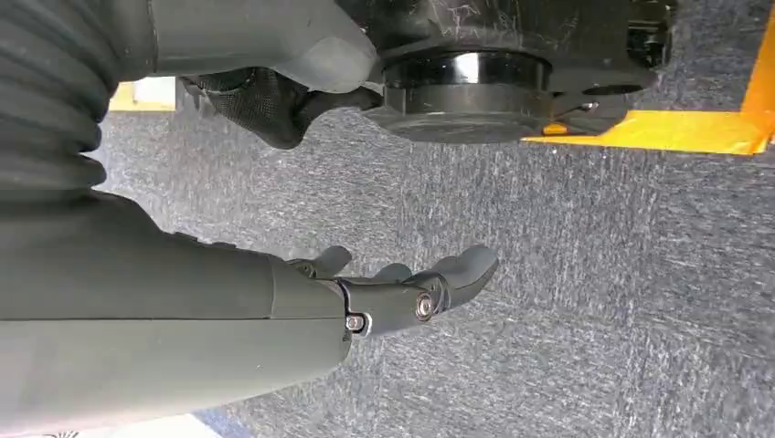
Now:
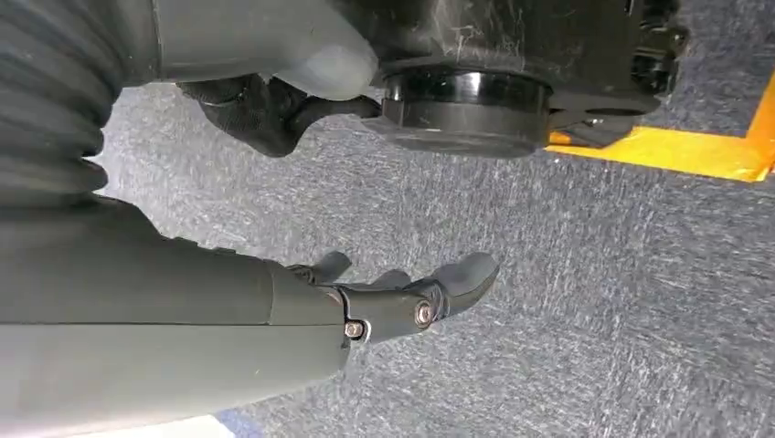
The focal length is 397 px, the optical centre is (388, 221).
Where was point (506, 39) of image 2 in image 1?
[502, 16]
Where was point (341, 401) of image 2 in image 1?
[358, 414]
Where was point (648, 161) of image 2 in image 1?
[646, 143]
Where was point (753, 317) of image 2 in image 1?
[768, 289]
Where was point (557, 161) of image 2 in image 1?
[555, 151]
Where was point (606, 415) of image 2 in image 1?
[629, 404]
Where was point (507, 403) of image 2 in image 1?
[528, 401]
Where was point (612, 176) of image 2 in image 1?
[611, 162]
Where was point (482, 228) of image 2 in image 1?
[485, 226]
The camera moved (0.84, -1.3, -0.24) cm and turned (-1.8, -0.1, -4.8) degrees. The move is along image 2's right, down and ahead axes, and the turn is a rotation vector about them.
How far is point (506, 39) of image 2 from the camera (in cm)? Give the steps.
Match in image 1: (502, 16)
Lens distortion: small
Corrected for the turn = (502, 16) rotated by (1.8, 0.1, 4.8) degrees = (522, 10)
Disparity in y = 10 - 39 = -29 px
Pixels from centre = 10 - 221 = -211 px
Depth = (focal length * move down - pixels from centre * move ahead) / disparity = (397 * (-1.3) - (-211) * (-0.24)) / (-29) = (-516.1 - 50.64) / (-29) = -566.74 / (-29) = 19.5 cm
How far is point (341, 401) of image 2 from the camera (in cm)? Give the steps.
Match in image 1: (358, 414)
Lens distortion: small
Corrected for the turn = (358, 414) rotated by (1.8, 0.1, 4.8) degrees = (344, 396)
Disparity in y = 396 - 401 = -5 px, too small to triangulate
Depth ~ 106.1 cm
